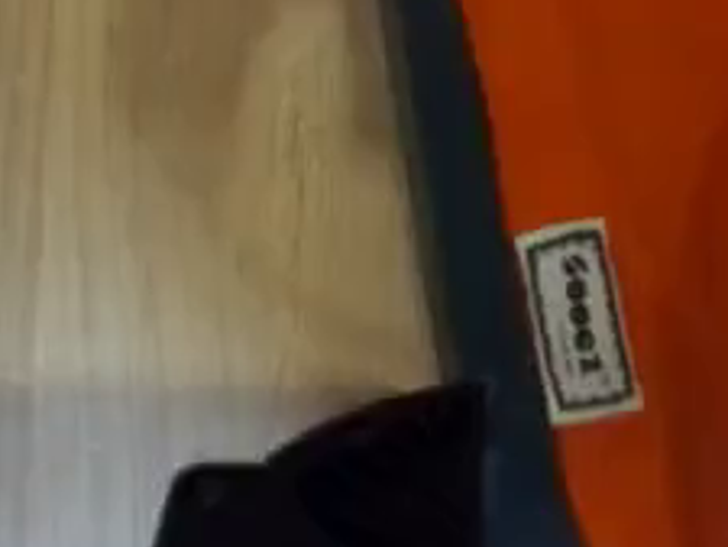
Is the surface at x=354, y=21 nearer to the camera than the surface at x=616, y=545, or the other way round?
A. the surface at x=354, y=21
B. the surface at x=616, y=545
B.
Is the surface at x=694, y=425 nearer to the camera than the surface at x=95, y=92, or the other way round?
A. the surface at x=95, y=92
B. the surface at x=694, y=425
B.
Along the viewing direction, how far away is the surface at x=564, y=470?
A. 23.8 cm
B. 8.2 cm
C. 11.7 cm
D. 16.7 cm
A.
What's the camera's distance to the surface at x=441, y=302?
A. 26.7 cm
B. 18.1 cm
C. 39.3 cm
A.
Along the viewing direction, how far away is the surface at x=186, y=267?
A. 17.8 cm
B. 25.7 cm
B.
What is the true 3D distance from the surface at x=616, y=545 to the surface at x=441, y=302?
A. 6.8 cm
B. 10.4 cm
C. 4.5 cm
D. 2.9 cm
A.
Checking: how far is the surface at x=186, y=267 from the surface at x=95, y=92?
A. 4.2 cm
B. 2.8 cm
A.
